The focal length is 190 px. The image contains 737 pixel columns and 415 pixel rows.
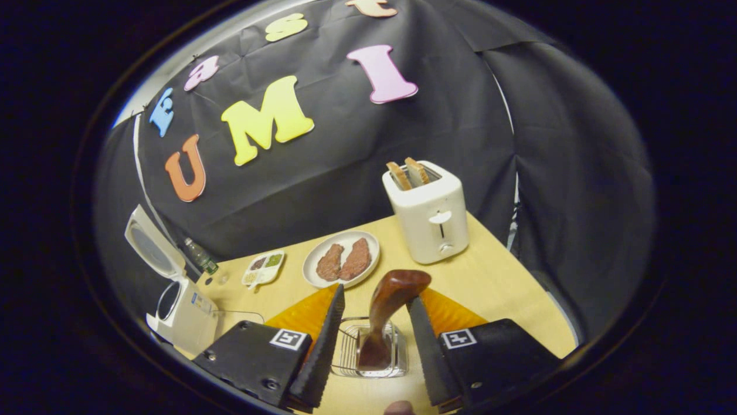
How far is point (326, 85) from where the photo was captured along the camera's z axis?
0.520m

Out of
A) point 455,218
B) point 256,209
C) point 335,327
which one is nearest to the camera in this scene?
point 335,327

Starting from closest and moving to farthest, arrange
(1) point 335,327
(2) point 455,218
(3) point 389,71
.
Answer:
(1) point 335,327
(2) point 455,218
(3) point 389,71

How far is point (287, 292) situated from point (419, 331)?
0.422 metres

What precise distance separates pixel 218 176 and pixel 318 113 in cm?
50.8

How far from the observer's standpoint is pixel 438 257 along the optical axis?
0.331 meters

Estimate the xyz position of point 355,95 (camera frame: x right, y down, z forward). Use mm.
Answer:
(-48, -436, 535)

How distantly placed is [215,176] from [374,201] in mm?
698

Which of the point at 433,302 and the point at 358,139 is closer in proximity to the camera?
the point at 433,302

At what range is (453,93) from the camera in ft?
1.683

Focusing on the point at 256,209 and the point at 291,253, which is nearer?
the point at 291,253

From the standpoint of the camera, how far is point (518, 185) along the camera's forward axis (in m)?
0.635

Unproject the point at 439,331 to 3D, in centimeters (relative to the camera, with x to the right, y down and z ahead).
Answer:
(3.6, 7.1, 7.0)

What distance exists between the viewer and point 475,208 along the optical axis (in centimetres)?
68.9

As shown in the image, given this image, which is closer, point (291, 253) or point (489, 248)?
point (489, 248)

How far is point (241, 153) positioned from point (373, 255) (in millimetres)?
651

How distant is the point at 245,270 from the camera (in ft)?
1.792

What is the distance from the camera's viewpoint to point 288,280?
0.438 metres

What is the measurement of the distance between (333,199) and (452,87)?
2.177 ft

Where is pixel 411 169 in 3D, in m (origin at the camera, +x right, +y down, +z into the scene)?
(0.090, -0.090, 0.381)

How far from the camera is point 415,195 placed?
297mm

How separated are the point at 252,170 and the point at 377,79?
59.4 centimetres

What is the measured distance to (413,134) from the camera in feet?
1.928
